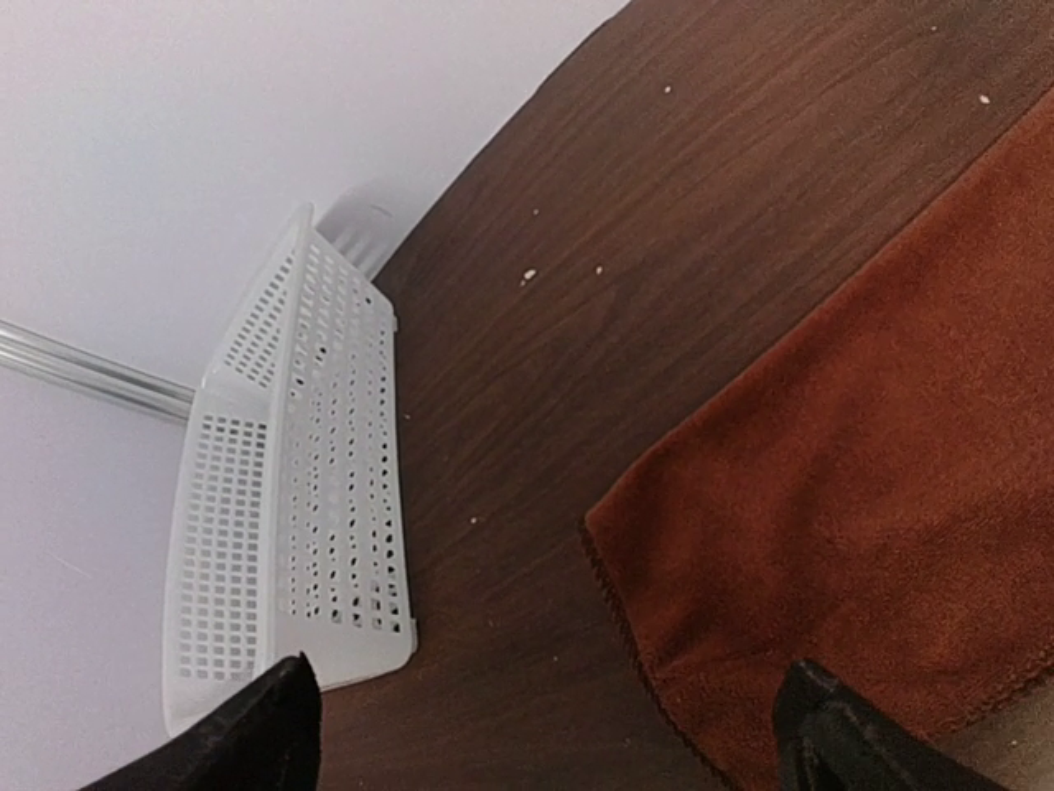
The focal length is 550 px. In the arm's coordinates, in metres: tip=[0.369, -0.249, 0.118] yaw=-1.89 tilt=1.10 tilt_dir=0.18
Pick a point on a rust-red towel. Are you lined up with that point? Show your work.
Rust-red towel: at (847, 514)
Where the gripper would land if lowered straight down: (752, 679)
Gap right in the image ≈ 0.038 m
Gap up in the image ≈ 0.047 m
Image right, in the arm's axes = (cos(yaw), sin(yaw)) = (cos(-1.89), sin(-1.89)) = (-0.314, -0.949)
Image up, in the arm's axes = (-sin(yaw), cos(yaw)) = (0.949, -0.314)
Move = gap right × image right + gap up × image up = 0.038 × (-0.314, -0.949) + 0.047 × (0.949, -0.314) = (0.033, -0.051) m
New position = tip + move = (0.369, -0.249) + (0.033, -0.051) = (0.402, -0.300) m
Distance to move = √(0.033² + (-0.051)²) = 0.061 m
Lined up (within 0.02 m)? 0.061 ≥ 0.02, so no
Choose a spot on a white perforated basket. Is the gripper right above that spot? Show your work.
White perforated basket: at (287, 561)
Where the gripper would land if lowered straight down: (752, 679)
Gap right in the image ≈ -0.163 m
Gap up in the image ≈ 0.046 m
Image right, in the arm's axes = (cos(yaw), sin(yaw)) = (cos(-1.89), sin(-1.89)) = (-0.314, -0.949)
Image up, in the arm's axes = (-sin(yaw), cos(yaw)) = (0.949, -0.314)
Move = gap right × image right + gap up × image up = -0.163 × (-0.314, -0.949) + 0.046 × (0.949, -0.314) = (0.095, 0.140) m
New position = tip + move = (0.369, -0.249) + (0.095, 0.140) = (0.464, -0.109) m
Distance to move = √(0.095² + 0.140²) = 0.169 m
Lined up (within 0.02 m)? 0.169 ≥ 0.02, so no
